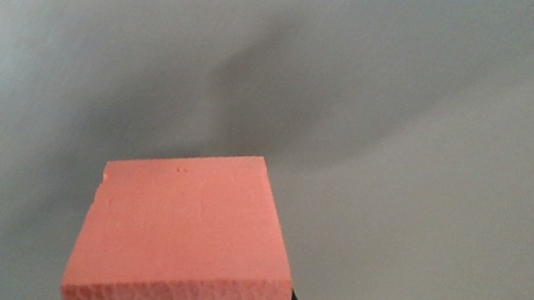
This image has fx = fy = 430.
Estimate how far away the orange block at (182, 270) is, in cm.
11.3
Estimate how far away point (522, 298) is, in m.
0.271
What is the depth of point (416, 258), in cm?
26.1
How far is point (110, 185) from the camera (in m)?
0.148
